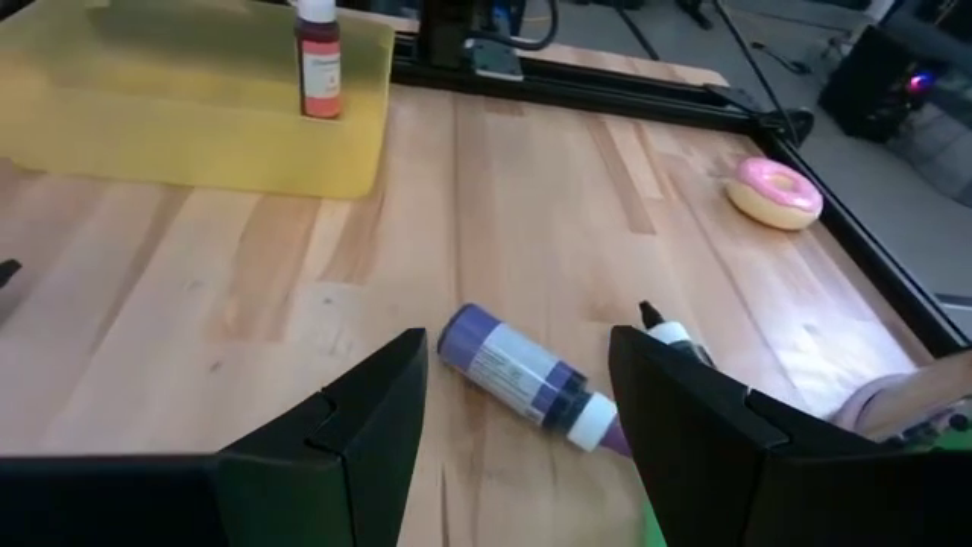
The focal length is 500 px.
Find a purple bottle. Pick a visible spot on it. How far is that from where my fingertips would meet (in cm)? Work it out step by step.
Where the fingertips would meet: at (532, 353), depth ≈ 10.9 cm
Purple bottle: at (521, 374), depth ≈ 24.7 cm
Ahead = object depth − fingertip depth = 24.7 − 10.9 = 13.8 cm
Right of the fingertips ≈ 0.8 cm
Down from the fingertips ≈ 3.4 cm
Total distance = √(ahead² + right² + down²) = √(13.8² + 0.8² + 3.4²) = 14.2 cm
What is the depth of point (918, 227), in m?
2.257
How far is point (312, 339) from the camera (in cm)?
27.6
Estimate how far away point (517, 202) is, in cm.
40.0
